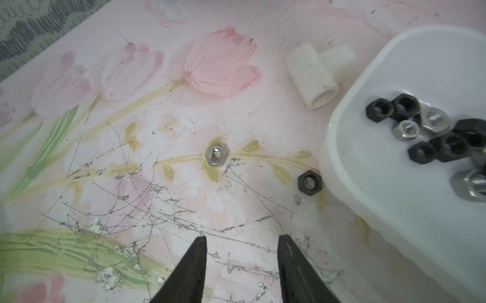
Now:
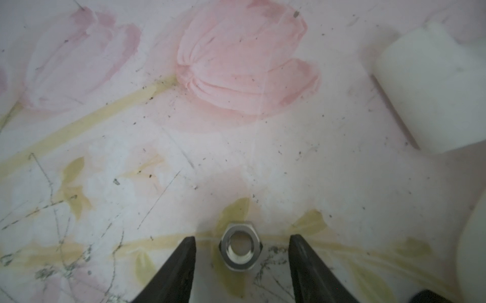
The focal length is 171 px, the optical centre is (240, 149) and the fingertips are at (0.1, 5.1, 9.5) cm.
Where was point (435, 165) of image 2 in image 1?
[319, 115]
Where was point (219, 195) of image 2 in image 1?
[206, 136]
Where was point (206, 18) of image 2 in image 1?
[200, 45]
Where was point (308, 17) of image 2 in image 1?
[257, 41]
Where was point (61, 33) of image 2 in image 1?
[119, 58]
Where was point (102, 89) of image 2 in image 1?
[143, 86]
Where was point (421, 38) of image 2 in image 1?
[299, 50]
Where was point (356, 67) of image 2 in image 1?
[281, 68]
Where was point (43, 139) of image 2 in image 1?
[113, 114]
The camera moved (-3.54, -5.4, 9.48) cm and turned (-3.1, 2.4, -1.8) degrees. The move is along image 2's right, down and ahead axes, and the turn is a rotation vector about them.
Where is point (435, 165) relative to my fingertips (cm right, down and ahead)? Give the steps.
Match in image 1: (319, 115)
Lens distortion: small
With the camera's turn undone = (319, 115) rotated by (3.1, -2.4, 1.8) degrees = (312, 108)
Shift in x = 312 - 435 = -123 px
Pixels from centre = 312 - 240 = 72 px
Depth = (focal length × move right - pixels from centre × move ahead) / shift = (171 × (-3.54) - 72 × 9.48) / (-123) = (-605.34 - 682.56) / (-123) = -1287.9 / (-123) = 10.5 cm
Right of the camera ≈ 12.1 cm
Down from the camera ≈ 0.9 cm
From the fingertips = (right, down, depth) - fingertips = (12.1, 0.9, 10.5) - (0.1, 5.1, 9.5) = (12.0, -4.2, 1.0) cm
Would closing now pinch that exact spot? no
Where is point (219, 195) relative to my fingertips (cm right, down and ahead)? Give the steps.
Match in image 1: (206, 136)
Lens distortion: small
With the camera's turn undone = (206, 136) rotated by (3.1, -2.4, 1.8) degrees = (199, 125)
Shift in y = 125 - 195 = -70 px
Pixels from centre = 125 - 149 = -24 px
Depth = (focal length × move down - pixels from centre × move ahead) / shift = (171 × (-5.4) - (-24) × 9.48) / (-70) = (-923.4 - (-227.52)) / (-70) = -695.88 / (-70) = 9.9 cm
Right of the camera ≈ -1.2 cm
Down from the camera ≈ 2.5 cm
From the fingertips = (right, down, depth) - fingertips = (-1.2, 2.5, 9.9) - (0.1, 5.1, 9.5) = (-1.3, -2.6, 0.4) cm
Would closing now pinch that exact spot? no
